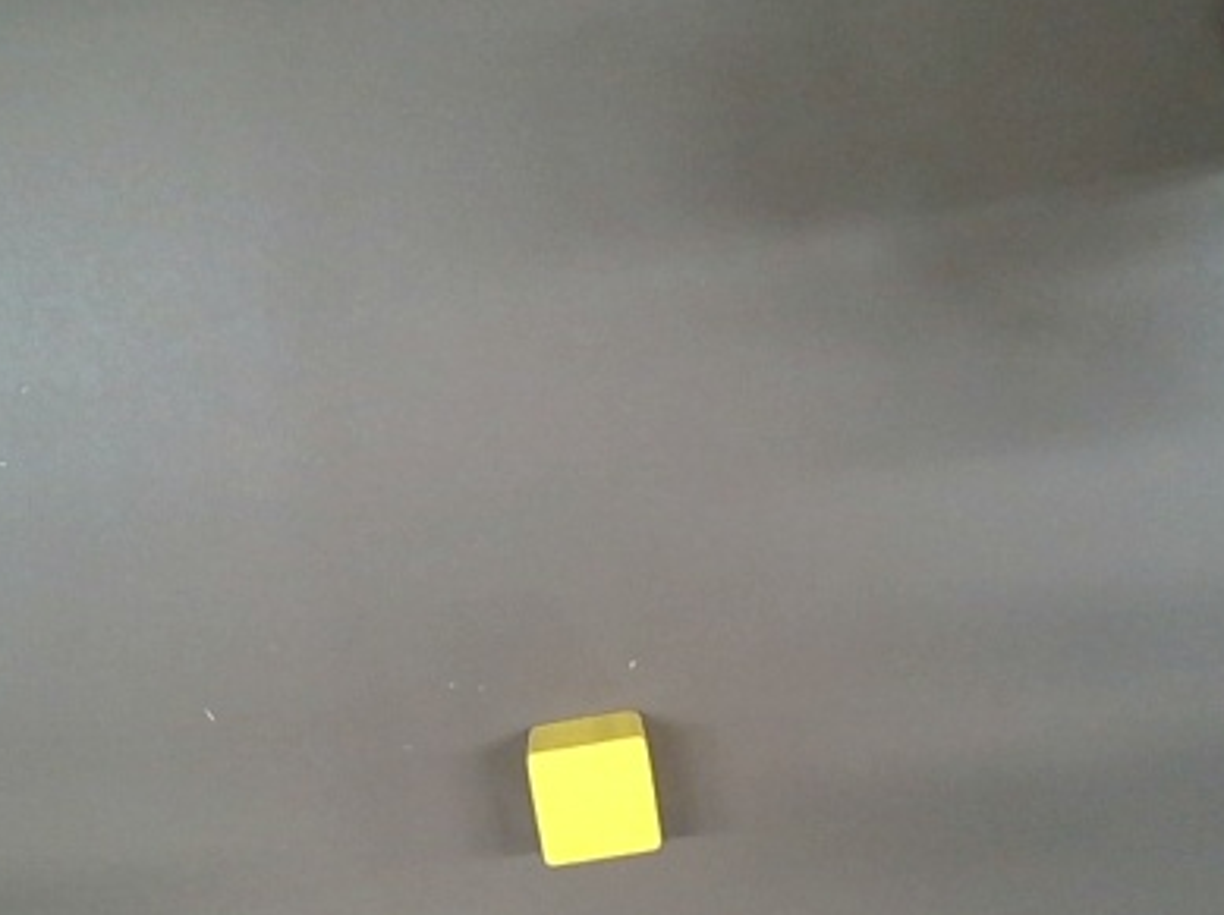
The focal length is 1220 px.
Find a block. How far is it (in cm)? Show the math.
Pixel: (589, 793)
Edge pixels: (529, 799), (656, 778)
Size in pixels = √((656 - 529)² + (799 - 778)²) = 129 px
True size ≈ 5.2 cm
Depth = focal length × true size / size in pixels = 1220 × 5.2 / 129 = 49.2 cm
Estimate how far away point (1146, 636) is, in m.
0.521
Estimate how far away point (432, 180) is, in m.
0.506
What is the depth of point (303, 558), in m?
0.535
